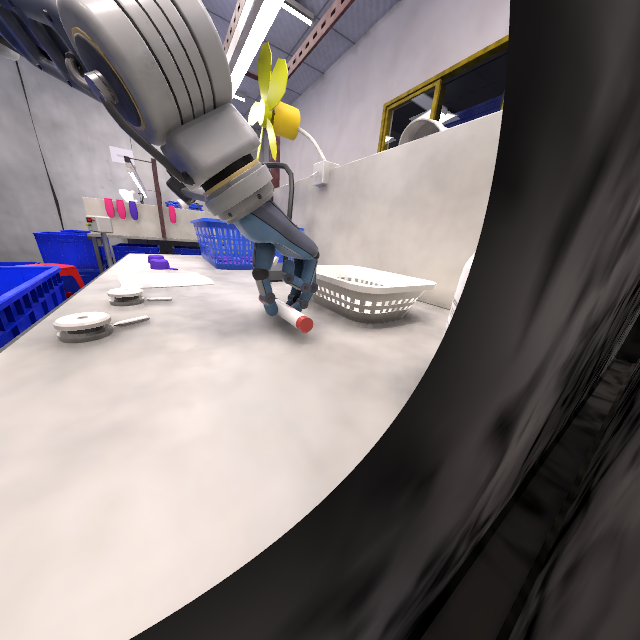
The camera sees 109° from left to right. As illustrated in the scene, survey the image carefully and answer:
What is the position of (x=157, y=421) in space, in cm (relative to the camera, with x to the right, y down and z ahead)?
(-9.6, 6.0, 13.4)

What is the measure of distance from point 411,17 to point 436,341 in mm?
3100

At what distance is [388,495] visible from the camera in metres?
0.02

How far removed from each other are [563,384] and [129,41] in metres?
0.26

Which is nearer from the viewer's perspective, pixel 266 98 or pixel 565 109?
pixel 565 109

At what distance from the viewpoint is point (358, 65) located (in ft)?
7.97

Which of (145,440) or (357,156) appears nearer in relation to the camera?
(145,440)

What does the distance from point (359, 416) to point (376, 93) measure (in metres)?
3.21

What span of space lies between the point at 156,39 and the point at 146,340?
0.729ft

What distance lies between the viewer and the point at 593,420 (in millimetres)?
165

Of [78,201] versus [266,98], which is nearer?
[266,98]

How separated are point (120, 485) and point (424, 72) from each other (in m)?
2.92

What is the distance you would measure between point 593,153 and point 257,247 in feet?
0.83

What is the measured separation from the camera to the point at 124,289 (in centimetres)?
32.9

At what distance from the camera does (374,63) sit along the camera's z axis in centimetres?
225.9

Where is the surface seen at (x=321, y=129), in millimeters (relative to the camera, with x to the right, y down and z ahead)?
(20, -2589, 3082)

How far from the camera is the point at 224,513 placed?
0.305 feet

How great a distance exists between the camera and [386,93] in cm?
218.7

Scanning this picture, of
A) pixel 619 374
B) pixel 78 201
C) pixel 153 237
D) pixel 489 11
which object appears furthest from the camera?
pixel 78 201

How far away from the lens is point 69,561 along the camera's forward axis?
0.251 ft

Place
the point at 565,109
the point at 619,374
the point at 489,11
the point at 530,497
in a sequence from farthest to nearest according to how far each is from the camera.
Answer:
the point at 489,11 > the point at 619,374 > the point at 530,497 > the point at 565,109

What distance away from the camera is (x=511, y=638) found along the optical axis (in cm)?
6.4

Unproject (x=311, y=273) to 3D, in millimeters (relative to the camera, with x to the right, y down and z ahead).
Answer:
(-10, -53, 259)
